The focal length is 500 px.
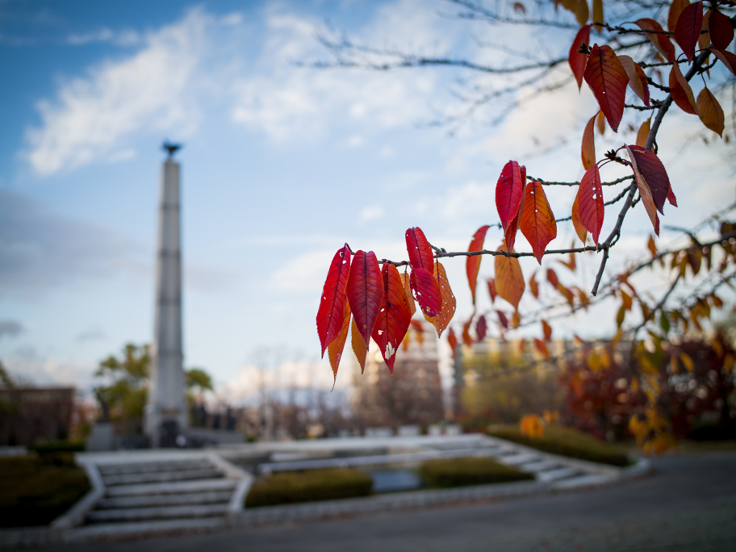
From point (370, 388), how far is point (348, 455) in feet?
40.2

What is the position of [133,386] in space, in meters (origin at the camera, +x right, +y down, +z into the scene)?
(-10.32, 4.85, 22.02)

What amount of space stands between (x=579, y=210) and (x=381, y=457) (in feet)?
35.5

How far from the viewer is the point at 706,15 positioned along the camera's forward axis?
136 cm

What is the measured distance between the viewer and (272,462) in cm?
1083

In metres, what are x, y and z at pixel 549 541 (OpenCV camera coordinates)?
(2.08, 3.04, 5.77)

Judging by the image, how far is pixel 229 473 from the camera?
9.82m

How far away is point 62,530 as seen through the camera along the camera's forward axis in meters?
6.82

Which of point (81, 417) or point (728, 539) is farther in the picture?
point (81, 417)

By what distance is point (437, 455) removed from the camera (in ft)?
38.0

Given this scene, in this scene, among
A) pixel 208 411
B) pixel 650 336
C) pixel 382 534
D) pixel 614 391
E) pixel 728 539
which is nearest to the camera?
pixel 650 336

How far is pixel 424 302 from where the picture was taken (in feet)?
3.23

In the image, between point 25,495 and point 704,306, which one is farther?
point 25,495

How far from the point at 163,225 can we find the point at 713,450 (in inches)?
742

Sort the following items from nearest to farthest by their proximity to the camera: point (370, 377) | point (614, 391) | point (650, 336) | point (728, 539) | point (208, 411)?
point (650, 336), point (728, 539), point (614, 391), point (208, 411), point (370, 377)

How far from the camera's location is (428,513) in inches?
318

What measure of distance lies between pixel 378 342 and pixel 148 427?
15548 mm

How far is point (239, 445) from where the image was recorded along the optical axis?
14.0 metres

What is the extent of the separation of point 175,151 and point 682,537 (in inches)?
633

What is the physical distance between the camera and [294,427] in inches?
772

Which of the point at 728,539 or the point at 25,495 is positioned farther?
the point at 25,495

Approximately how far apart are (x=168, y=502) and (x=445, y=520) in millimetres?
4454

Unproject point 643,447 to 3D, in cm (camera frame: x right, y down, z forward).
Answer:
(202, 125, 371)
